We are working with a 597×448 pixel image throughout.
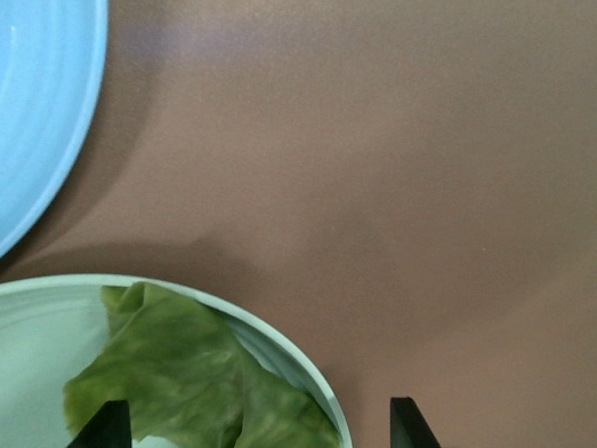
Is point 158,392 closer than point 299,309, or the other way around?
point 158,392

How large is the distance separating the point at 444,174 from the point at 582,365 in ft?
0.461

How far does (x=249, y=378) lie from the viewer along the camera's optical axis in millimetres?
152

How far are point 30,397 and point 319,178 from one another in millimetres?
135

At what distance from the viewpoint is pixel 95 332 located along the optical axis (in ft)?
0.512

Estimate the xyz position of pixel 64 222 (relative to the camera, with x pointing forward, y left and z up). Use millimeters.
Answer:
(150, 80, 1)

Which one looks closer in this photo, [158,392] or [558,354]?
[158,392]

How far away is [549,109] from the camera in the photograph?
19.0 cm

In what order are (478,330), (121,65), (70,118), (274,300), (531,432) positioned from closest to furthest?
(70,118)
(121,65)
(274,300)
(478,330)
(531,432)

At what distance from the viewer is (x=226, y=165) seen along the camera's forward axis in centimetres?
16.0

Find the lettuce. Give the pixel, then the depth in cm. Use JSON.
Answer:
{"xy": [198, 408], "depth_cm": 14.6}

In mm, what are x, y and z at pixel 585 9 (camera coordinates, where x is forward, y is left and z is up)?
(184, -116, 87)

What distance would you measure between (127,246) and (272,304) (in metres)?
0.060

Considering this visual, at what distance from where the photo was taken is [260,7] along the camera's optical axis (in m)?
0.152

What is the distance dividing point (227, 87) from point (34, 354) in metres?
0.117

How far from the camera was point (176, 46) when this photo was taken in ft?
0.483

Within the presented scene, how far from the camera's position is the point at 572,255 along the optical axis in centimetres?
21.2

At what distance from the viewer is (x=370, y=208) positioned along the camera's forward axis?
17.9 centimetres
